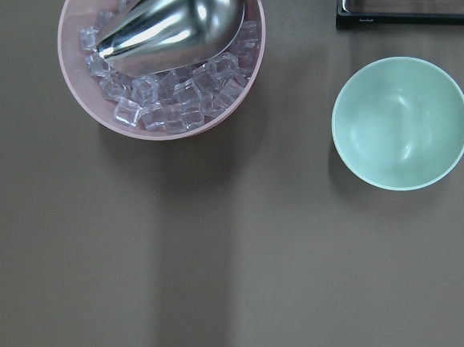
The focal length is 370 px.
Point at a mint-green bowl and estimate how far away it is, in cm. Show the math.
Location: (401, 120)
Opposite edges: (401, 57), (401, 189)
Span in pixels = 189 - 57 = 132 px
Physical span ~ 13.5 cm
Depth = focal length * physical span / span in pixels = 370 * 13.5 / 132 = 37.8 cm
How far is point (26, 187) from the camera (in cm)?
44.9
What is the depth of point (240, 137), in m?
0.44
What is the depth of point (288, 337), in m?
0.42
